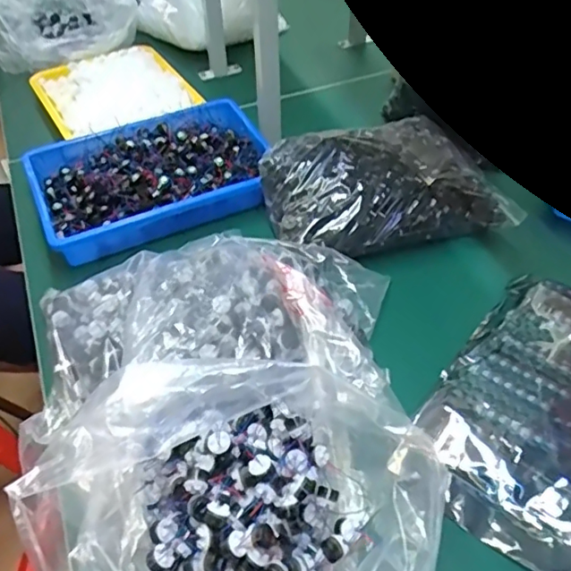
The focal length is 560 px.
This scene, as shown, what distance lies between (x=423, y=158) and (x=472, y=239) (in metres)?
0.142

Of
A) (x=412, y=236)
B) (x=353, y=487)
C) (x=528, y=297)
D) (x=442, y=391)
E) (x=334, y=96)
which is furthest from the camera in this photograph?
(x=334, y=96)

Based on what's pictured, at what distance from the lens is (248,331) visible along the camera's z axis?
0.572 metres

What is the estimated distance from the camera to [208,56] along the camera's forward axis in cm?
121.0

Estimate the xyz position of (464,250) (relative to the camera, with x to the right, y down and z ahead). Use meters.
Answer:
(0.268, -0.053, 0.837)

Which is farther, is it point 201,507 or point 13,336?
point 13,336

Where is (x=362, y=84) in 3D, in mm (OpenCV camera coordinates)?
(162, -425, 1183)

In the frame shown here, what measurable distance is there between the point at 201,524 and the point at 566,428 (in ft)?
1.325

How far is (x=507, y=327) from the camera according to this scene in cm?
70.1

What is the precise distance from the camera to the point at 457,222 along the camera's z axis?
822mm

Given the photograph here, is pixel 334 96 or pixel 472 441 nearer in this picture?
pixel 472 441

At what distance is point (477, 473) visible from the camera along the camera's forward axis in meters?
0.585

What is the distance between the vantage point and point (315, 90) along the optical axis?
3.793 feet

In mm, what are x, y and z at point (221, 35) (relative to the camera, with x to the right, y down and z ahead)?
(-134, -524, 1172)

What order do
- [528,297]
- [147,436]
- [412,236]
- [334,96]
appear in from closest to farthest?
1. [147,436]
2. [528,297]
3. [412,236]
4. [334,96]

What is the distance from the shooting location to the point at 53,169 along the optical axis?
3.165 feet

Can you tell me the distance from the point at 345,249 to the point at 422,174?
154mm

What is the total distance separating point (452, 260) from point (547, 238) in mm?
149

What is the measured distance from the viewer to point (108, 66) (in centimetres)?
117.4

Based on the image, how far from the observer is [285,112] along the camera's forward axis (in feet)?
3.591

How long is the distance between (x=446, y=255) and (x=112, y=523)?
1.888 ft

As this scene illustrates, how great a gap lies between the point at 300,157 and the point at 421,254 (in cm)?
23.1

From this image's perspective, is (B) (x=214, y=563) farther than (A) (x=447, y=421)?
No
